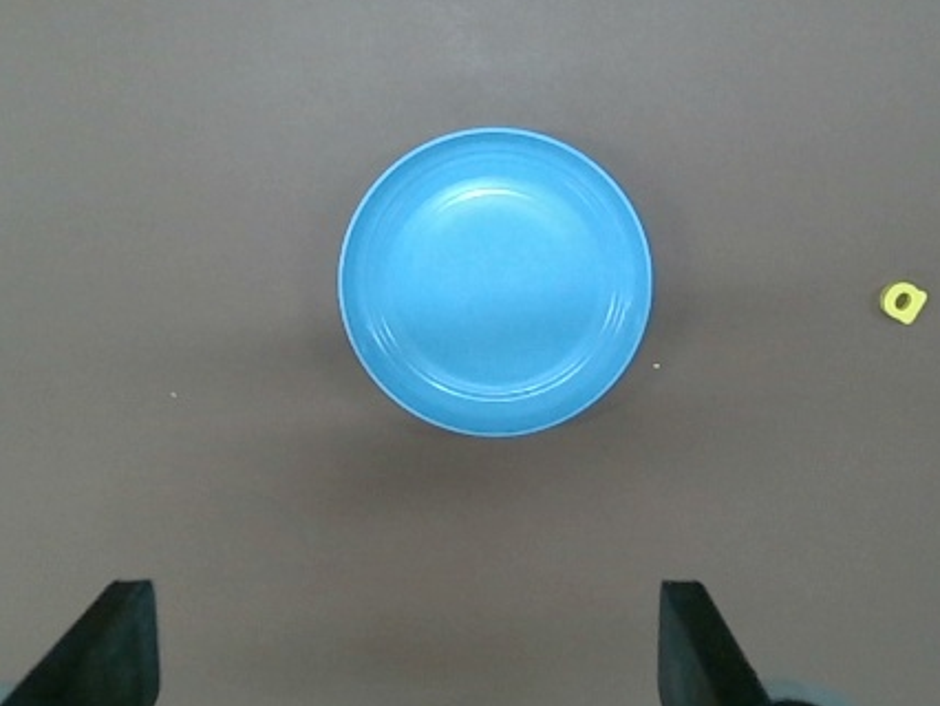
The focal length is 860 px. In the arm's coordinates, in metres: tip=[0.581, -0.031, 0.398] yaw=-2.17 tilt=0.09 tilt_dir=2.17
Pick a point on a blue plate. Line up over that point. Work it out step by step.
Blue plate: at (493, 261)
Going straight down, the gripper lands at: (467, 269)
Error right in the image ≈ 0.017 m
Error up in the image ≈ 0.005 m
Image right, in the arm's axes = (cos(yaw), sin(yaw)) = (cos(-2.17), sin(-2.17)) = (-0.564, -0.826)
Image up, in the arm's axes = (-sin(yaw), cos(yaw)) = (0.826, -0.564)
Move = error right · image right + error up · image up = 0.017 · (-0.564, -0.826) + 0.005 · (0.826, -0.564) = (-0.005, -0.017) m
New position = tip + move = (0.581, -0.031) + (-0.005, -0.017) = (0.576, -0.048) m
Length of the move = √((-0.005)² + (-0.017)²) = 0.018 m
Already lined up (within 0.02 m)? 0.018 < 0.02, so yes
